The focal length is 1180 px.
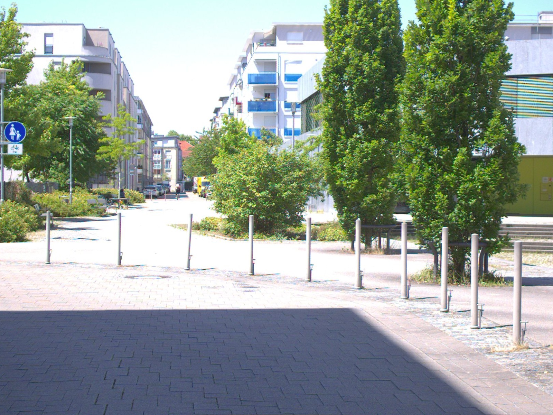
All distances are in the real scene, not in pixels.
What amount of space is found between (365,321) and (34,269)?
902 cm

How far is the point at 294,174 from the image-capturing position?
109ft

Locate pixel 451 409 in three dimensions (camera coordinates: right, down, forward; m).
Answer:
(1.20, 1.38, 8.14)

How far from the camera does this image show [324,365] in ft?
32.7

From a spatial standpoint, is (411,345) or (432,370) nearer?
(432,370)

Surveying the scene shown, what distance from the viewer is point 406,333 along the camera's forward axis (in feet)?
40.2

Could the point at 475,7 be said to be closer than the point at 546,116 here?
Yes

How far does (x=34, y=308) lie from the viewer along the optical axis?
14.6m

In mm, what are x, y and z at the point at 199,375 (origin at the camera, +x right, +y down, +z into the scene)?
(-599, 1303, 9231)

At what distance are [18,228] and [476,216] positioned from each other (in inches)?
666

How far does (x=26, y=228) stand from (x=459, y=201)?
16.2m

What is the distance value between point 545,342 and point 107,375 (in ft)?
15.0

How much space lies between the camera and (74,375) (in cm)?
922

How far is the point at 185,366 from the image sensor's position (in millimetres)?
9677

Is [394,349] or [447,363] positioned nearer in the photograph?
[447,363]

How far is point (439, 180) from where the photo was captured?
57.5ft

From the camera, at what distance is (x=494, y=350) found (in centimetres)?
1092

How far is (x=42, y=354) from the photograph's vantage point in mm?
10439

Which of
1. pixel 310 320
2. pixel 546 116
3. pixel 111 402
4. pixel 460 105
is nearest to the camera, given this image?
pixel 111 402

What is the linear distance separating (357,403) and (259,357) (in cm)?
210

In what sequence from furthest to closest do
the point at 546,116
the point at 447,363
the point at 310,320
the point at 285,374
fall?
the point at 546,116 → the point at 310,320 → the point at 447,363 → the point at 285,374

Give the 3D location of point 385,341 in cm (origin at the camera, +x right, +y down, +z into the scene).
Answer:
(106, 129, 1152)

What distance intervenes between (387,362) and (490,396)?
1.58 meters
